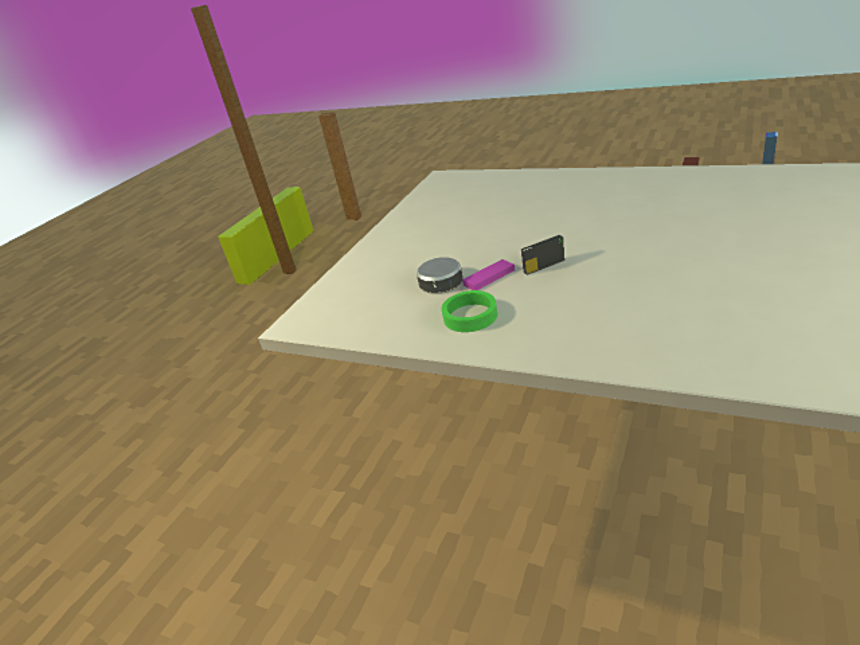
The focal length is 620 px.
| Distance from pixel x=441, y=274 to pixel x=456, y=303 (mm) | 76 |
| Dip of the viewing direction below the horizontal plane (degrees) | 33 |
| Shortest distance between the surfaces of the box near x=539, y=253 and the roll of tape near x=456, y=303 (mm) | 110 |
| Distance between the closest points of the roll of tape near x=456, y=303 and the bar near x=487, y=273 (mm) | 35 |
